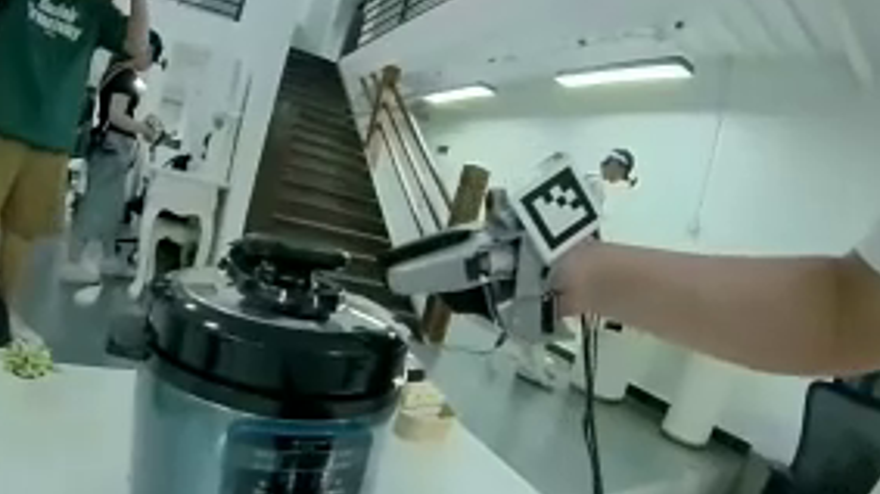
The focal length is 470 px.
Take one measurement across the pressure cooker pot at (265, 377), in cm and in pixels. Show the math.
True size ≈ 20.0 cm
Edges: (138, 384), (379, 429)
Size in pixels = √((379 − 138)² + (429 − 384)²) = 245 px
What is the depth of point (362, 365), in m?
0.37
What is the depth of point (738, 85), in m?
2.72
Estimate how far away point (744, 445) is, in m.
2.56
